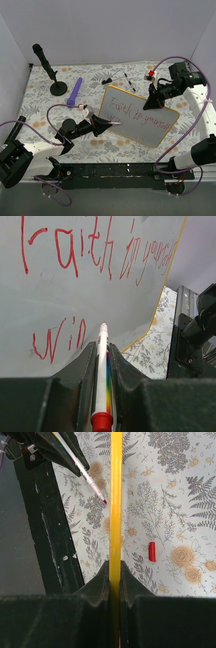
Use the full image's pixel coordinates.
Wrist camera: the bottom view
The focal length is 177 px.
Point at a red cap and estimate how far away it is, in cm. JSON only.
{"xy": [151, 551], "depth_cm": 37.2}
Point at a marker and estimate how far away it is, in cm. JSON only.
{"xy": [87, 475], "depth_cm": 25.2}
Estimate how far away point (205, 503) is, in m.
0.35
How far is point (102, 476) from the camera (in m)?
0.43
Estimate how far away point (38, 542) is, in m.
0.48
